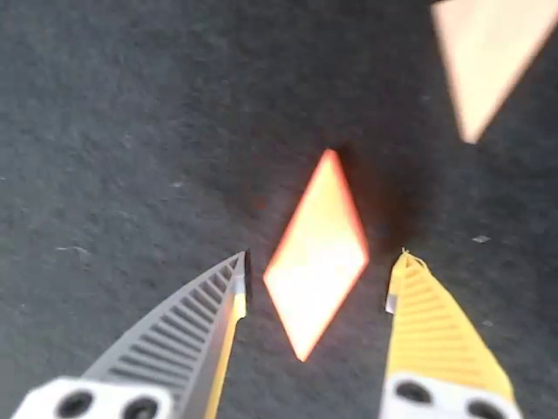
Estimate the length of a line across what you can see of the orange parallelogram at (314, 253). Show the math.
True span ≈ 2.8 cm
Edge pixels: (282, 238), (359, 276)
Span in the image = √((359 − 282)² + (276 − 238)²) = 86 px
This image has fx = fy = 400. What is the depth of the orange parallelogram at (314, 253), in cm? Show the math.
Distance from the camera = focal length × true span / span in the image = 400 × 2.8 / 86 = 13.0 cm
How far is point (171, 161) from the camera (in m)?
0.134
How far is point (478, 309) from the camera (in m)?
0.126
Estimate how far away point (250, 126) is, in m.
0.122
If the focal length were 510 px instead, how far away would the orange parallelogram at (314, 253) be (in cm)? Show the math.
Distance from the camera = focal length × true span / span in the image = 510 × 2.8 / 86 = 16.6 cm
